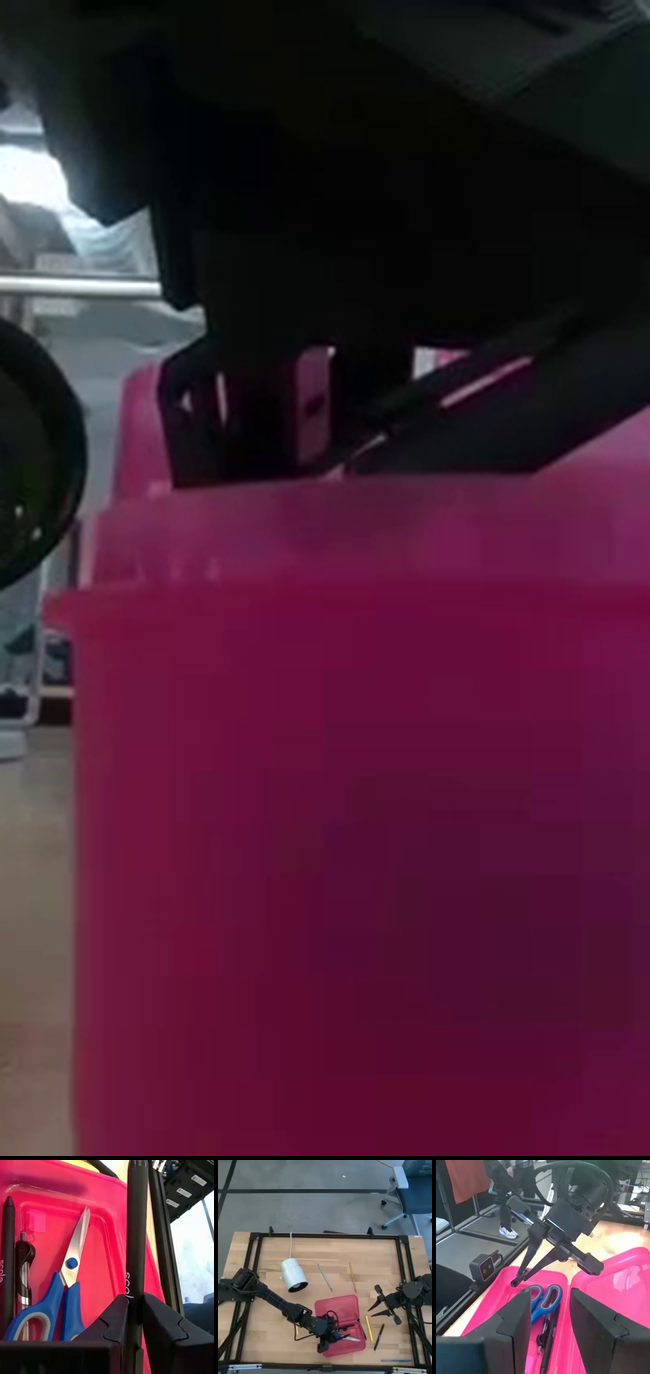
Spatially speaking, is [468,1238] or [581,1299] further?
[468,1238]

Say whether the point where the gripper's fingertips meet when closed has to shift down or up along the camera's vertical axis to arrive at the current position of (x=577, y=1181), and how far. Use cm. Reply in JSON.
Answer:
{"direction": "up", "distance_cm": 14.3}

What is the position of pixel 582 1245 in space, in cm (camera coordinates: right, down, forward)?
(11.1, -6.1, 55.2)

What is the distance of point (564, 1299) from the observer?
338 millimetres

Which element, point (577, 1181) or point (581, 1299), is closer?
point (581, 1299)

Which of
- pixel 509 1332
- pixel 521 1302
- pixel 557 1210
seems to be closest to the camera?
pixel 509 1332

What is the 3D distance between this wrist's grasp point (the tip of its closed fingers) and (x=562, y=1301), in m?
0.238

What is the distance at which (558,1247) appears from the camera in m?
0.292

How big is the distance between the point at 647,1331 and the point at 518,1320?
0.141 feet

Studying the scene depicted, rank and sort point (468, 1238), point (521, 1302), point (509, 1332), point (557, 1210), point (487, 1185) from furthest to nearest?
1. point (487, 1185)
2. point (468, 1238)
3. point (557, 1210)
4. point (521, 1302)
5. point (509, 1332)

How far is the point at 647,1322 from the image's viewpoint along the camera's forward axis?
0.767 feet

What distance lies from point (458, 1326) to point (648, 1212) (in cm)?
63.9

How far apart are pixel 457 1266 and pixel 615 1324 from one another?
1.836 m

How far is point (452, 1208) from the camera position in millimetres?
2277

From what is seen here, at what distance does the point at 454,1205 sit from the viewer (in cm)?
230.8

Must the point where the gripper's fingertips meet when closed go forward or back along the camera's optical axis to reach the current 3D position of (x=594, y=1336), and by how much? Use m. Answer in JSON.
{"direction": "back", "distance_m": 0.033}

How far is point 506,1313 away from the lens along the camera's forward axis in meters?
0.073

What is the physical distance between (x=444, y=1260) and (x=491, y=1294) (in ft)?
5.506

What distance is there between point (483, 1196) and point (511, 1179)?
7.555 ft

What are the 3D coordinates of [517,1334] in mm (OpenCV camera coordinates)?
(-8, 22, 62)

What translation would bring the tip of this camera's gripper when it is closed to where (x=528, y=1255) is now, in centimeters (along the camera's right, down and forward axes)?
(-2.8, -3.6, 19.3)

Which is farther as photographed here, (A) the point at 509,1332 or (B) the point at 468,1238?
(B) the point at 468,1238

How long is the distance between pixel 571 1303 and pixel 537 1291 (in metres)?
0.279

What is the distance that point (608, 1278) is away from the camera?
333 millimetres

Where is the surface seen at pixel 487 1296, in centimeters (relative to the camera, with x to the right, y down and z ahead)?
(-9.8, 5.3, 33.6)

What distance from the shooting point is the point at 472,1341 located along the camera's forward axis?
0.034 metres

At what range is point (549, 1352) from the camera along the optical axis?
0.280 m
